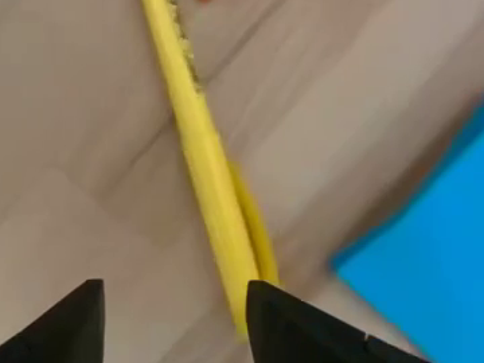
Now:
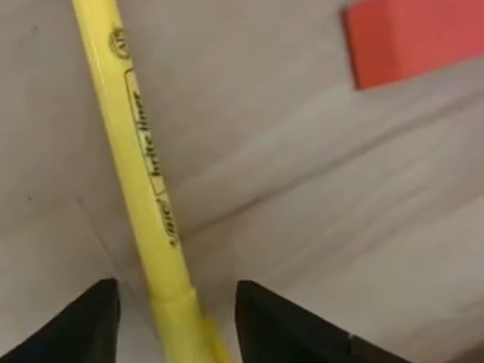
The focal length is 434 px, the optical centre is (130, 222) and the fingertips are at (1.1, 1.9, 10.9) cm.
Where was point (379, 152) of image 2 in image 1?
[264, 31]
